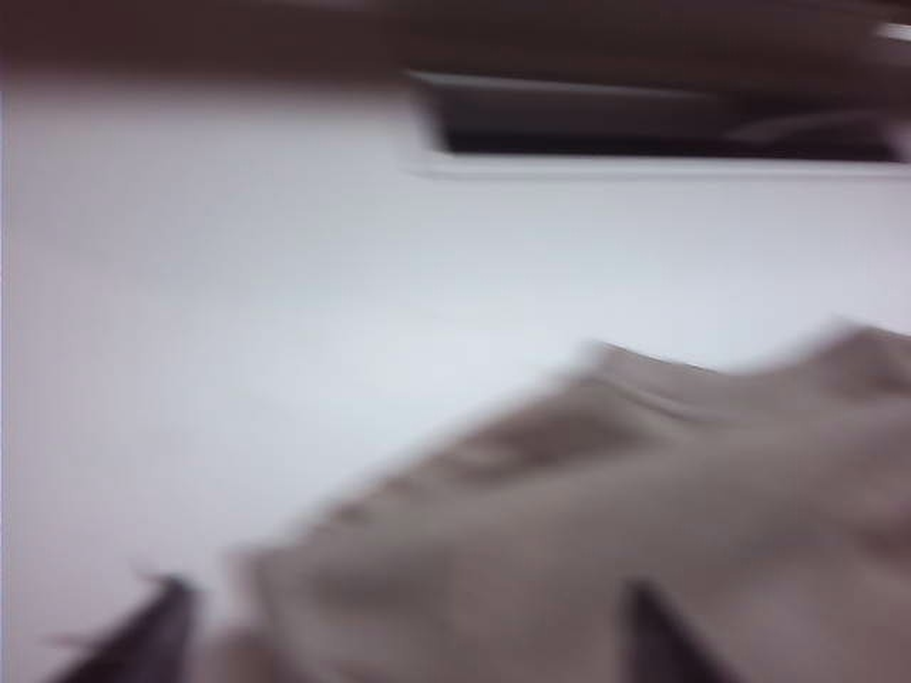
The approach depth from the fingertips to the T-shirt seen at <641, 528> is about 11.7 centimetres.
Measured sideways from the fingers, the position of the T-shirt seen at <641, 528> is 7.4 centimetres right.
